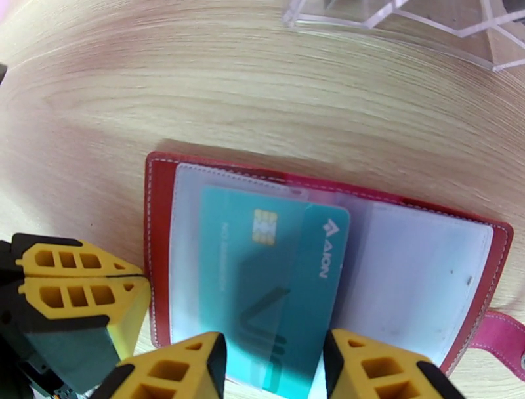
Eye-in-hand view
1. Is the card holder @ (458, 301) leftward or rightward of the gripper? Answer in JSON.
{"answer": "right"}
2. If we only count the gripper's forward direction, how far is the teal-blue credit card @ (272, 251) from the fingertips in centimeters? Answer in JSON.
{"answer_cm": 1.5}
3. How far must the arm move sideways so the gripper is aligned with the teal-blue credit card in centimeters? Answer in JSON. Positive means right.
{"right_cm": -0.2}
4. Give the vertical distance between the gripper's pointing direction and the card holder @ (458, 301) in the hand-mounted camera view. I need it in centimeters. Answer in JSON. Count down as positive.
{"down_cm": -1.2}
